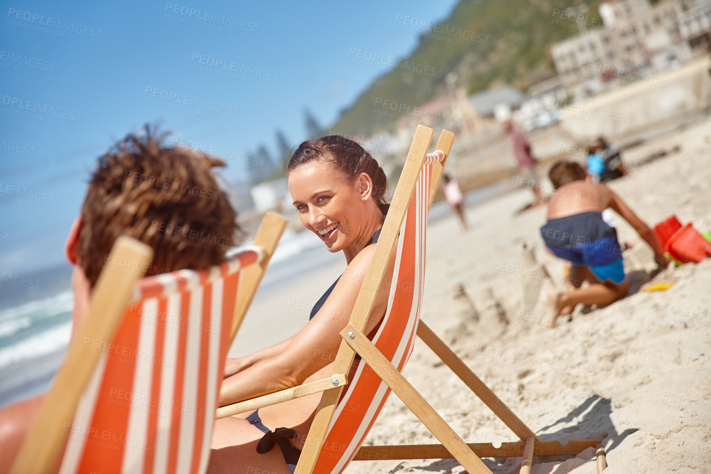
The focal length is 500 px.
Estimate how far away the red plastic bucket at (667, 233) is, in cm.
410.5
